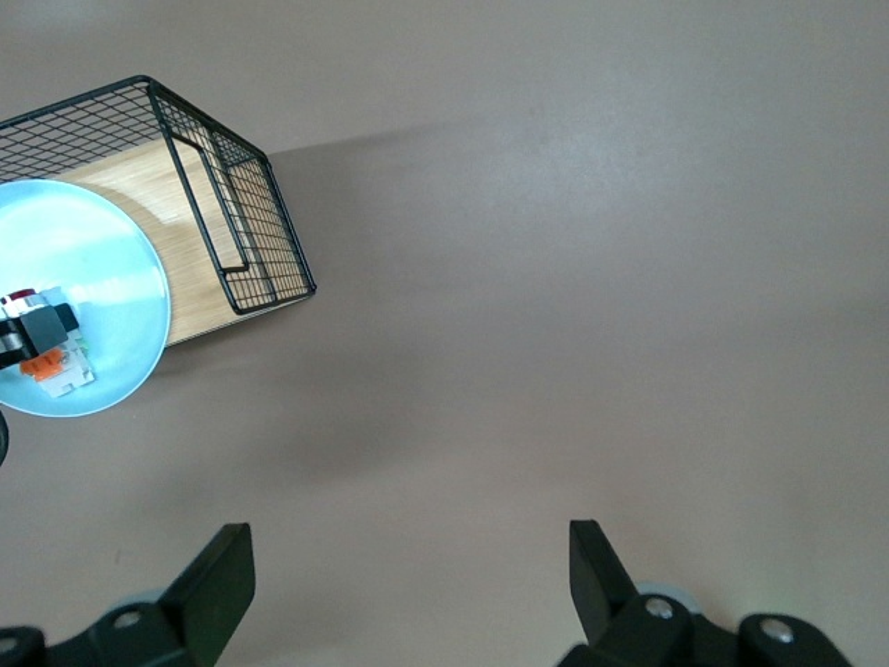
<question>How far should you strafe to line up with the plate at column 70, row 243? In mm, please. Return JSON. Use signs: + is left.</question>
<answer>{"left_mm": 287}</answer>
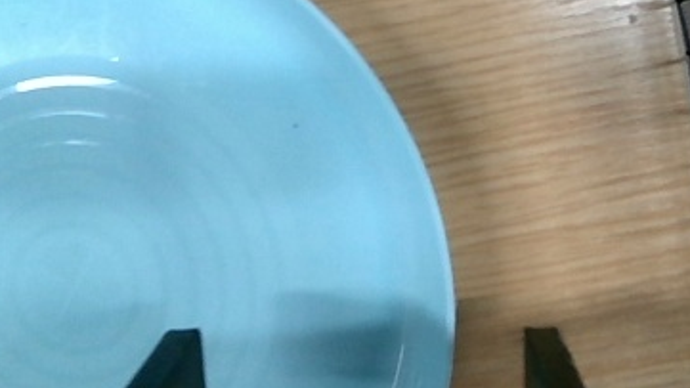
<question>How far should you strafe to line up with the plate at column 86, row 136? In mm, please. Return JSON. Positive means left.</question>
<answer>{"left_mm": 66}</answer>
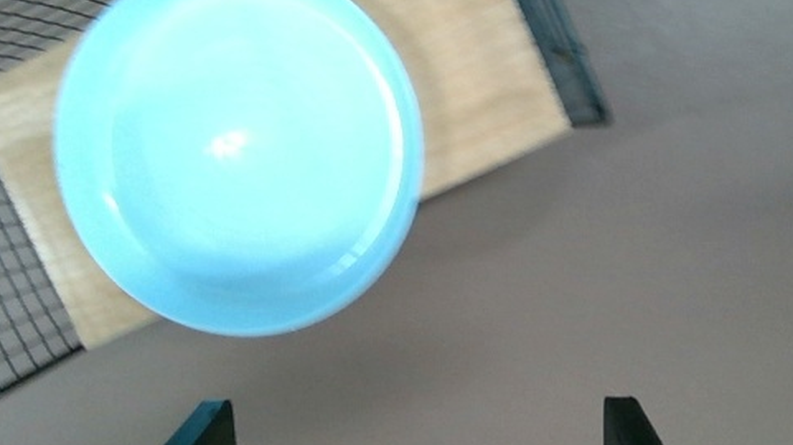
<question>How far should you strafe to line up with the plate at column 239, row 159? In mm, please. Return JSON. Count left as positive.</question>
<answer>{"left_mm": 102}</answer>
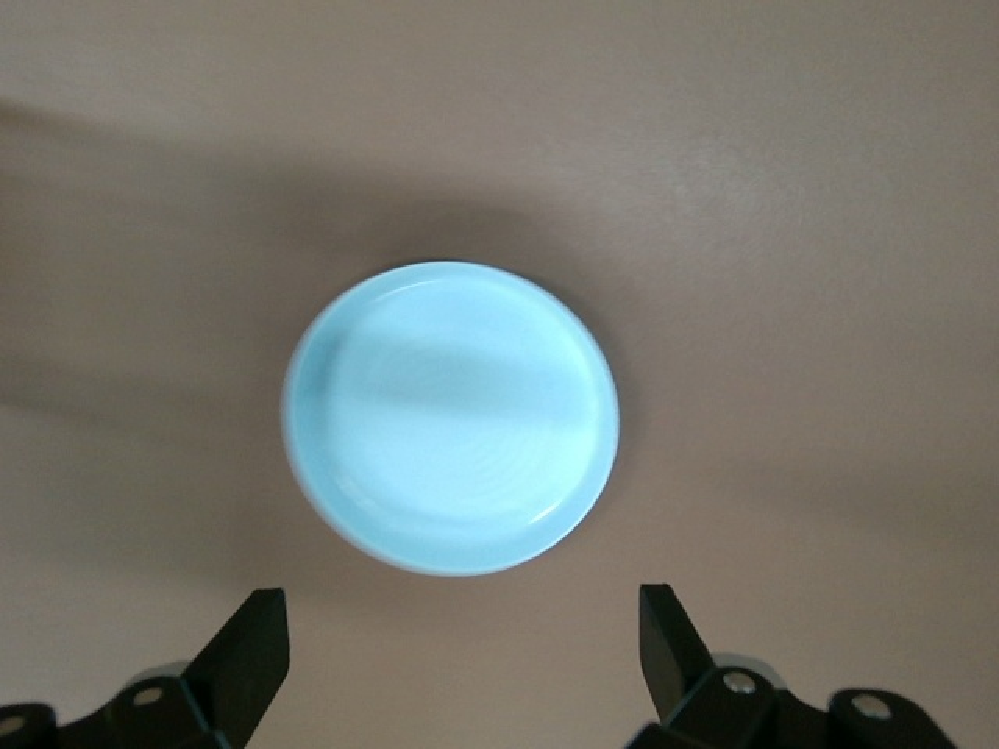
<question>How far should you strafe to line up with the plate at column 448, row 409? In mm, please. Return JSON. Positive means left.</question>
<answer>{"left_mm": 19}</answer>
